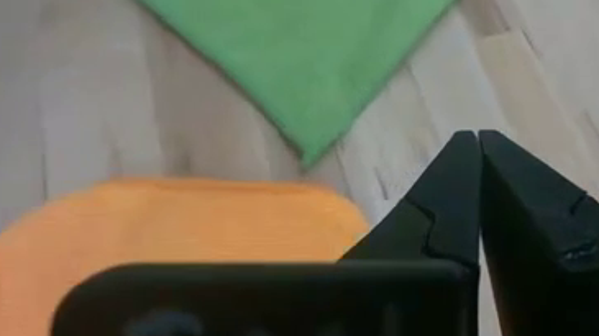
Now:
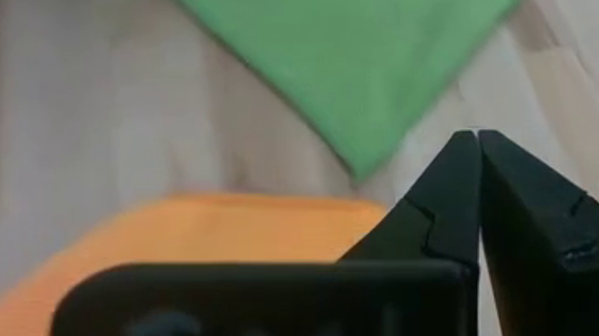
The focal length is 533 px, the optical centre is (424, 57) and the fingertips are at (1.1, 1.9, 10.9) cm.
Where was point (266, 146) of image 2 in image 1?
[212, 131]
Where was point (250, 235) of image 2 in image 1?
[195, 221]
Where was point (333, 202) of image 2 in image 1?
[281, 186]
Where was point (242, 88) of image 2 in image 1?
[186, 71]
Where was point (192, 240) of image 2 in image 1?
[133, 227]
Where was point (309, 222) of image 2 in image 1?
[260, 208]
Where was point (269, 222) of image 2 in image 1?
[215, 207]
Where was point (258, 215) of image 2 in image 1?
[203, 200]
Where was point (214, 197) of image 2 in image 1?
[156, 183]
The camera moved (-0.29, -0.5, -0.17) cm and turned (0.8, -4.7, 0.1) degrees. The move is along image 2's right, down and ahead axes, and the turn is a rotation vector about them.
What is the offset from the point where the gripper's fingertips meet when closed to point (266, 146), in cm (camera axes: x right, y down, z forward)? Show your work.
Match in image 1: (212, 131)
Lens distortion: small
Corrected for the turn = (212, 131) rotated by (-0.8, 4.7, -0.1) degrees = (261, 137)
Shift in y = 137 - 146 = -9 px, too small to triangulate
Estimated depth ≈ 25.7 cm
Right of the camera = (x - centre x) · depth / focal length = (266 - 424) · 25.7 / 533 = -7.6 cm
Down from the camera = (y - centre y) · depth / focal length = (146 - 57) · 25.7 / 533 = 4.3 cm
From the fingertips = (right, down, depth) - fingertips = (-7.6, 4.3, 25.7) - (1.1, 1.9, 10.9) = (-8.7, 2.4, 14.8) cm
Between the fingers? no
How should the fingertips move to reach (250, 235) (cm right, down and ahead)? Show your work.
Match in image 1: (195, 221)
Lens distortion: small, but the point shifts too little to triangulate reliably
Estimated depth ≈ 22.5 cm
Right of the camera = (x - centre x) · depth / focal length = (250 - 424) · 22.5 / 533 = -7.3 cm
Down from the camera = (y - centre y) · depth / focal length = (235 - 57) · 22.5 / 533 = 7.5 cm
From the fingertips = (right, down, depth) - fingertips = (-7.3, 7.5, 22.5) - (1.1, 1.9, 10.9) = (-8.4, 5.6, 11.6) cm
Between the fingers? no
